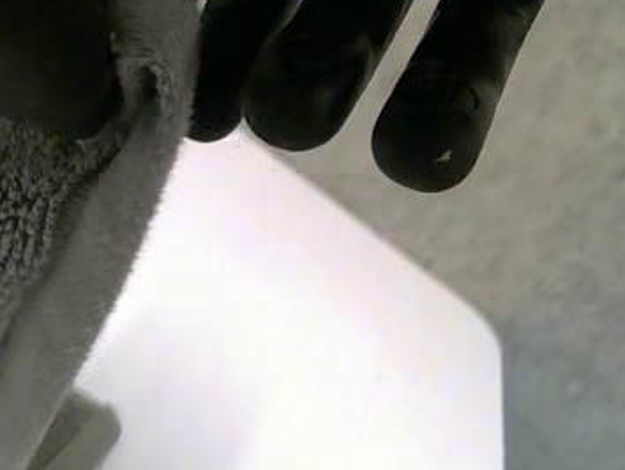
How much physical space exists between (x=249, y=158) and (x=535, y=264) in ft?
1.05

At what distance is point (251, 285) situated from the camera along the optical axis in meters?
0.58

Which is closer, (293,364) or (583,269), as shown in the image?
(293,364)

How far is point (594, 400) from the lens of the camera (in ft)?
2.69

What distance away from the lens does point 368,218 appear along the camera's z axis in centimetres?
79.9

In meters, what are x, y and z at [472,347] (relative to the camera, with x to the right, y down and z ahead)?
(0.157, 0.112, 0.737)

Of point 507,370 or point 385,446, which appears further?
point 507,370

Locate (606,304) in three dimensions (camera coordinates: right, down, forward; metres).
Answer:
(0.300, 0.071, 0.776)

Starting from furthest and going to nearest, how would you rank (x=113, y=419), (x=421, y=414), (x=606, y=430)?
(x=606, y=430)
(x=421, y=414)
(x=113, y=419)

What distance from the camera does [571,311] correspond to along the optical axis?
0.79 meters

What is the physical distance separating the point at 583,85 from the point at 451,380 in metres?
0.31

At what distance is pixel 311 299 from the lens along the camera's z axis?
61.8 centimetres

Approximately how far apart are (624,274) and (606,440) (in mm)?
203

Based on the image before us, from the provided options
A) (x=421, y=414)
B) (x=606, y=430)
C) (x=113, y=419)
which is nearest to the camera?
(x=113, y=419)

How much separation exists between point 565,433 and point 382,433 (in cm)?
38.6

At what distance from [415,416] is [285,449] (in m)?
0.15

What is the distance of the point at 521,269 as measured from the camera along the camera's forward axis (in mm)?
782

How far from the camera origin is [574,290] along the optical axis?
2.553ft

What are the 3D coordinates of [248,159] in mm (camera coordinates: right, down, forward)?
(-70, -81, 749)

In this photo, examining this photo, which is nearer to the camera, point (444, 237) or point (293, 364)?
point (293, 364)

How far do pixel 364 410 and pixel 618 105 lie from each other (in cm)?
38.6

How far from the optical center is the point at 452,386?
657mm

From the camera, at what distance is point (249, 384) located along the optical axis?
1.619 feet
